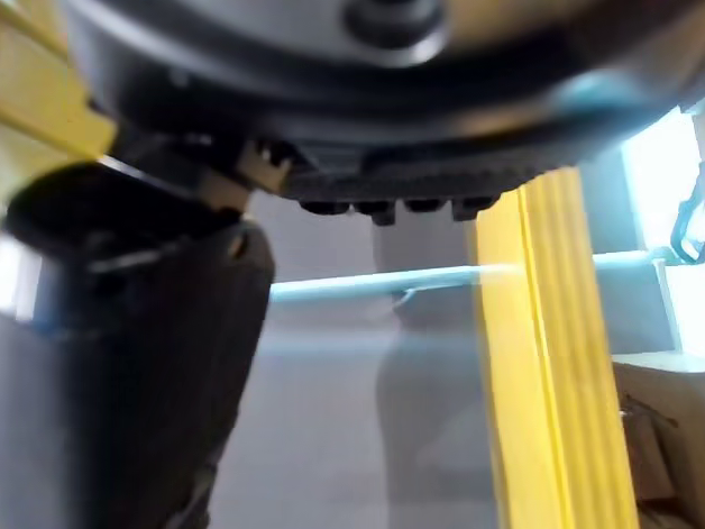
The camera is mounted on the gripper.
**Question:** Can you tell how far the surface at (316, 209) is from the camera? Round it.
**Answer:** About 10cm

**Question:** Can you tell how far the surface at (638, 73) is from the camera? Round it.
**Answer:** About 5cm

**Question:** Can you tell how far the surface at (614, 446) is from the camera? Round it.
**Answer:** About 20cm

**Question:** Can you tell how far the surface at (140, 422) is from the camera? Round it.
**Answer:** About 5cm

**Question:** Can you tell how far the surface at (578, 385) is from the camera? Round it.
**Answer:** About 21cm

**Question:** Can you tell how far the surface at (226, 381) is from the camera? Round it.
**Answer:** About 7cm

